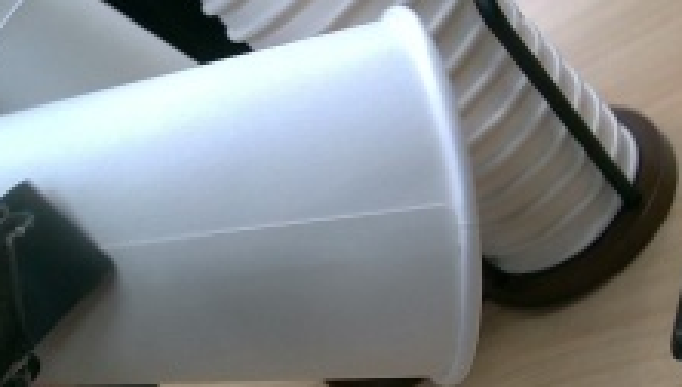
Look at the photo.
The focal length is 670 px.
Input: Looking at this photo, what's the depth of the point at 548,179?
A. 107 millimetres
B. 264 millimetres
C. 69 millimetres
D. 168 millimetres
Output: B
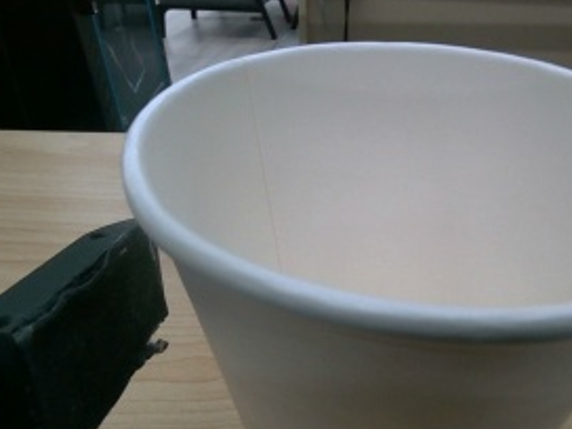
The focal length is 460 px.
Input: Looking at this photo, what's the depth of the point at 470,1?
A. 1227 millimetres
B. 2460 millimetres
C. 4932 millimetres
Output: A
